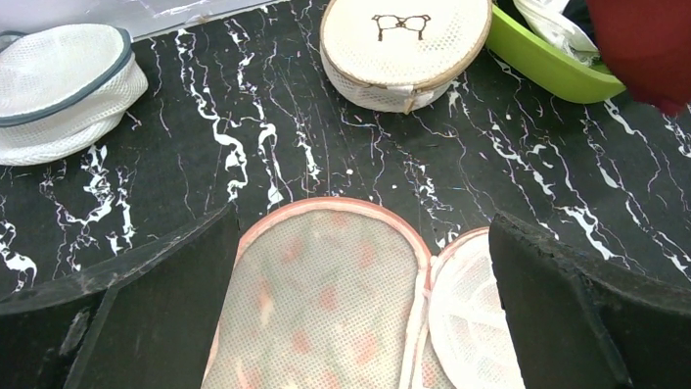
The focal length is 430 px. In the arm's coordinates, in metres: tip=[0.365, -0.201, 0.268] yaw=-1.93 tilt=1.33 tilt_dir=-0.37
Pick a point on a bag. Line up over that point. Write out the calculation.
Bag: pixel (53, 81)
Spot straight below the gripper: (355, 314)
Error right in the image ≈ -0.315 m
Error up in the image ≈ 0.219 m
Image right, in the arm's axes = (cos(yaw), sin(yaw)) = (cos(-1.93), sin(-1.93)) = (-0.352, -0.936)
Image up, in the arm's axes = (-sin(yaw), cos(yaw)) = (0.936, -0.352)
Move = error right × image right + error up × image up = -0.315 × (-0.352, -0.936) + 0.219 × (0.936, -0.352) = (0.316, 0.218) m
New position = tip + move = (0.365, -0.201) + (0.316, 0.218) = (0.681, 0.017) m
Length of the move = √(0.316² + 0.218²) = 0.384 m
Lined up before the move (within 0.02 m)? 0.384 ≥ 0.02, so no
